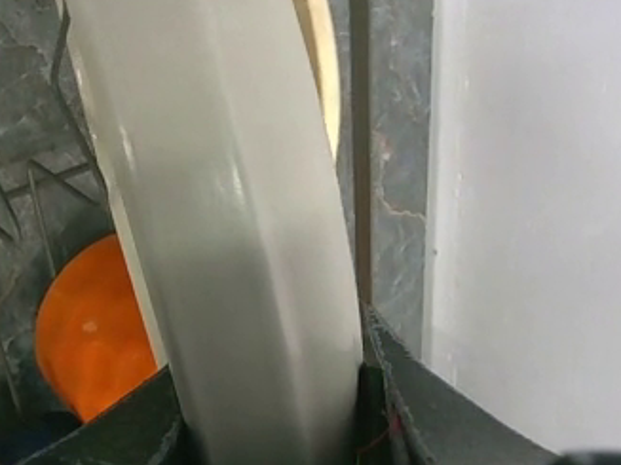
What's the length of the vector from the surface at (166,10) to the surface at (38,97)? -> 244 millimeters
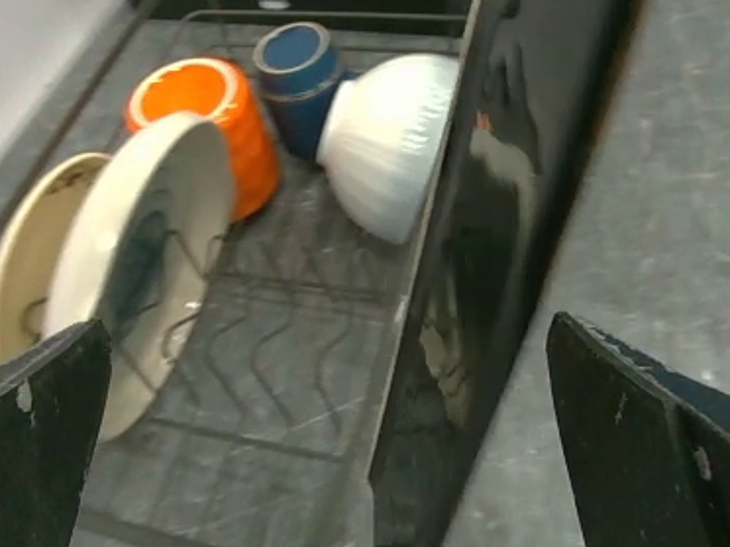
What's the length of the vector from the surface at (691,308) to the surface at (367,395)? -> 199 millimeters
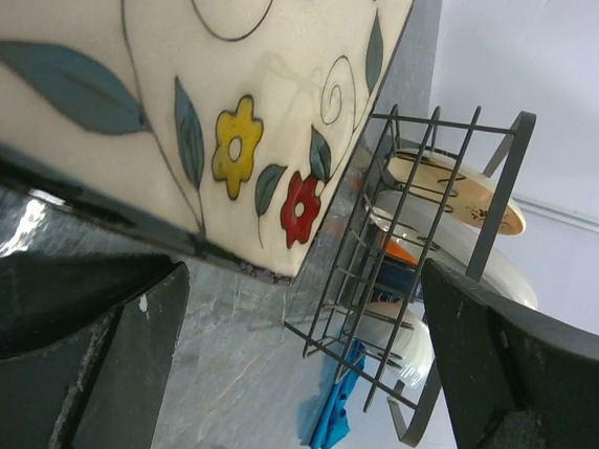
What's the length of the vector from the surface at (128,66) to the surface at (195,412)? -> 186 millimeters
